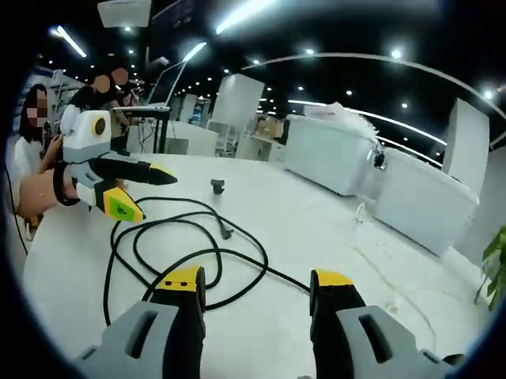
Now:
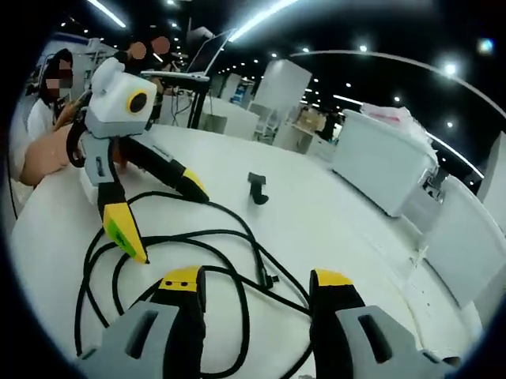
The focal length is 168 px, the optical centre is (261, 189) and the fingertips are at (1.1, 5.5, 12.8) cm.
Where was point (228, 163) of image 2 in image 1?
[195, 176]
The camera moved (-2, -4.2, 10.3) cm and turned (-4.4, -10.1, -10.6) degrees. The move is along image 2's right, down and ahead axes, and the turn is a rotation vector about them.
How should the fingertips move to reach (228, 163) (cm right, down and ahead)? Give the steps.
Same point in image 1: (195, 176)
Lens distortion: small
Without the rotation = (195, 176) rotated by (4.4, 10.1, 10.6) degrees = (231, 155)
Disparity in y = 155 − 163 = -8 px, too small to triangulate
Depth ≈ 34.8 cm
Right of the camera ≈ -7.0 cm
Down from the camera ≈ -5.5 cm
Offset = (right, down, depth) − fingertips = (-7.0, -5.5, 34.8) − (1.1, 5.5, 12.8) = (-8.1, -11.0, 22.0) cm
Would closing now pinch that exact spot? no
